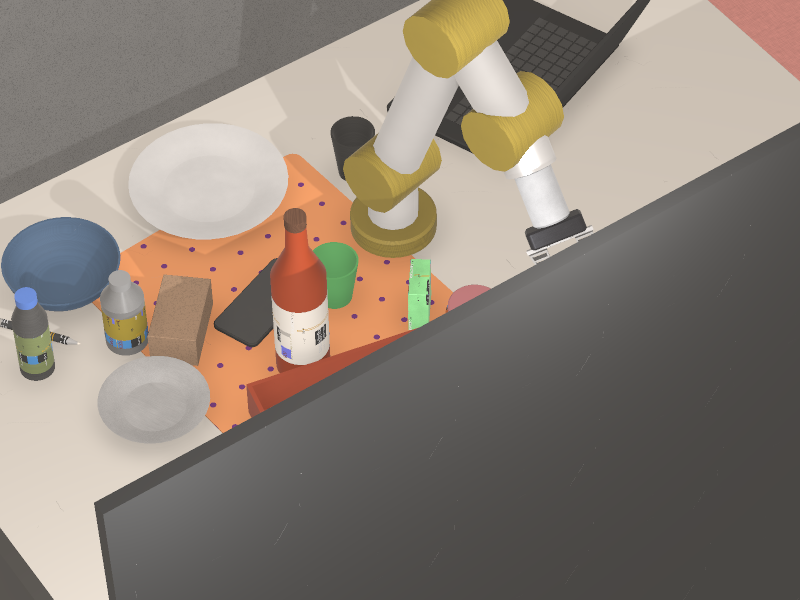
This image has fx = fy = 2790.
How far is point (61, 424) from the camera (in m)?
3.84
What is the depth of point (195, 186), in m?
4.12
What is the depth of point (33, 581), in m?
3.50
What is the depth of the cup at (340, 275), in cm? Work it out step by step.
Actual size ≈ 8.9 cm
Edges: (332, 242), (348, 303)
Apparent size = sqrt((348 - 332)^2 + (303 - 242)^2) = 63 px
Depth = focal length * actual size / apparent size = 2790 * 8.9 / 63 = 394.1 cm
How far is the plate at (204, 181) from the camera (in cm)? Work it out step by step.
Actual size ≈ 23.3 cm
Edges: (129, 181), (287, 181)
Apparent size = 287 - 129 = 158 px
Depth = focal length * actual size / apparent size = 2790 * 23.3 / 158 = 411.4 cm
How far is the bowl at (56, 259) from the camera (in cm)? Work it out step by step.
Actual size ≈ 15.0 cm
Edges: (15, 237), (105, 285)
Apparent size = sqrt((105 - 15)^2 + (285 - 237)^2) = 102 px
Depth = focal length * actual size / apparent size = 2790 * 15.0 / 102 = 410.3 cm
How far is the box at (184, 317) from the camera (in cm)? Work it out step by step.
Actual size ≈ 7.5 cm
Edges: (154, 311), (207, 323)
Apparent size = sqrt((207 - 154)^2 + (323 - 311)^2) = 54 px
Depth = focal length * actual size / apparent size = 2790 * 7.5 / 54 = 387.5 cm
